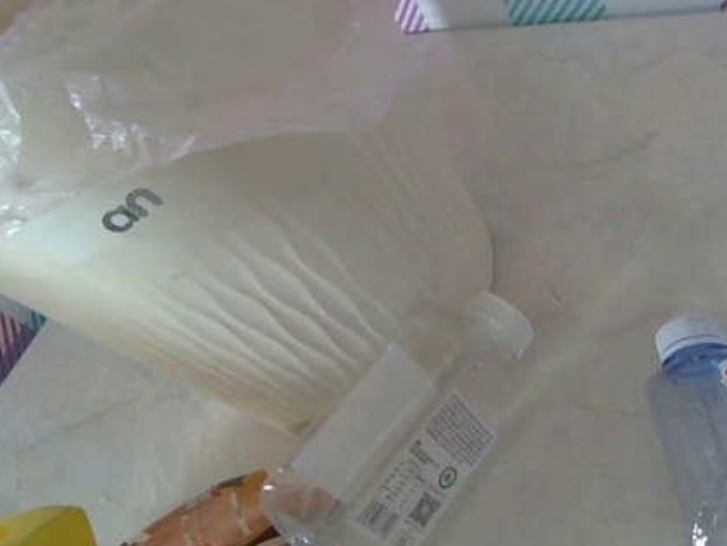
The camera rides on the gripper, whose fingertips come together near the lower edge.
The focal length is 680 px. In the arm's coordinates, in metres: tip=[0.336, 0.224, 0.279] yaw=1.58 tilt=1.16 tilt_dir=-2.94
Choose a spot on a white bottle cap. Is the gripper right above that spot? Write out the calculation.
White bottle cap: at (688, 331)
Where the gripper would land: below the picture
Gap right in the picture ≈ 0.041 m
Gap up in the picture ≈ 0.153 m
Picture right, in the arm's axes = (cos(yaw), sin(yaw)) = (cos(1.58), sin(1.58)) = (-0.009, 1.000)
Picture up, in the arm's axes = (-sin(yaw), cos(yaw)) = (-1.000, -0.009)
Move = gap right × picture right + gap up × picture up = 0.041 × (-0.009, 1.000) + 0.153 × (-1.000, -0.009) = (-0.153, 0.040) m
Goal = tip + move = (0.336, 0.224) + (-0.153, 0.040) = (0.183, 0.264) m
Length of the move = √((-0.153)² + 0.040²) = 0.158 m
Lined up (within 0.02 m)? 0.158 ≥ 0.02, so no
